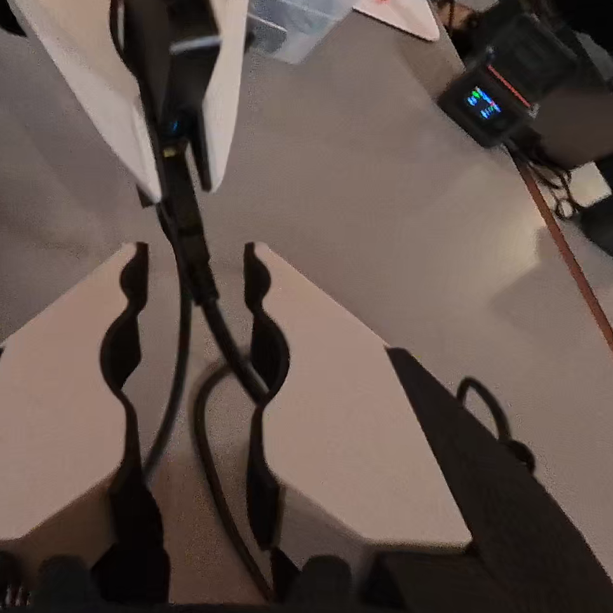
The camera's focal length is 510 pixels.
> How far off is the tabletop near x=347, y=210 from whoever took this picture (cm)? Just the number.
39.6
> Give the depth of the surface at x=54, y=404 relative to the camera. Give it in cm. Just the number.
7.6
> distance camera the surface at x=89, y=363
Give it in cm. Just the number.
8.5
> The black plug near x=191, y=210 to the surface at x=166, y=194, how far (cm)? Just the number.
0.9
